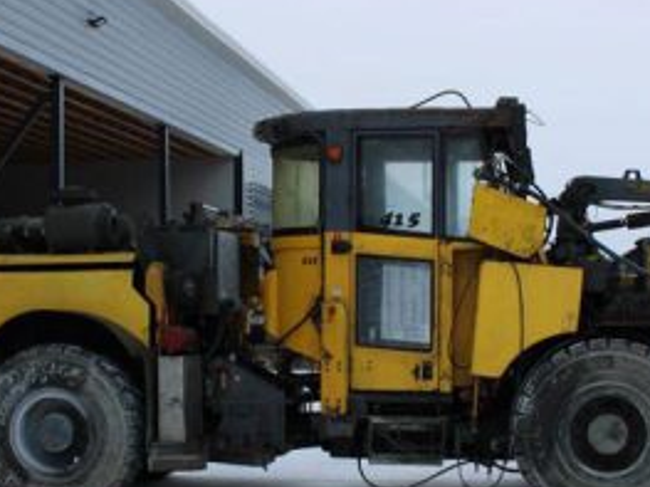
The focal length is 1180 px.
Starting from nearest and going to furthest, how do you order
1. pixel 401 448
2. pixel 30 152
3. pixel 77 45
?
1. pixel 401 448
2. pixel 77 45
3. pixel 30 152

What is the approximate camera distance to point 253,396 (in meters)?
7.40

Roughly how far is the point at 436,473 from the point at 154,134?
1725 cm

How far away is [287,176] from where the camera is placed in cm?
752

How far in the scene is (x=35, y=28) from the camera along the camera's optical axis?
56.2 feet

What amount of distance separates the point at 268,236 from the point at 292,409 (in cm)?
128

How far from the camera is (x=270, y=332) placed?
24.8 feet

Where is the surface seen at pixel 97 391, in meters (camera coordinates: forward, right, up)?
(7.35, -1.40, -0.92)

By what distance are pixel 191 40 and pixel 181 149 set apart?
3.86 m

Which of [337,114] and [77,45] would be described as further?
[77,45]

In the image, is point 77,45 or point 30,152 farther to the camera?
point 30,152

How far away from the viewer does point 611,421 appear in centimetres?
691

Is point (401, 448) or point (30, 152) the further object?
point (30, 152)

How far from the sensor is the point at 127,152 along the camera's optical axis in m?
27.0

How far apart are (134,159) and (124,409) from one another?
20970 mm

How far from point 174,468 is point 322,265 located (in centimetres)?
156

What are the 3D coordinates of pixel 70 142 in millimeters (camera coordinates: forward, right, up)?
(25255, -5328, 2112)

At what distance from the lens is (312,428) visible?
753cm

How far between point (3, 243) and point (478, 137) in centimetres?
332

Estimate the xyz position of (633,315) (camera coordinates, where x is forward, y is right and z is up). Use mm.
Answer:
(7219, 1917, -444)

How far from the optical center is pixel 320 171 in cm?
737

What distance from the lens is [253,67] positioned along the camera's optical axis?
2685cm

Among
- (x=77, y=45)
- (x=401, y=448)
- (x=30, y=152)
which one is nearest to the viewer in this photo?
(x=401, y=448)
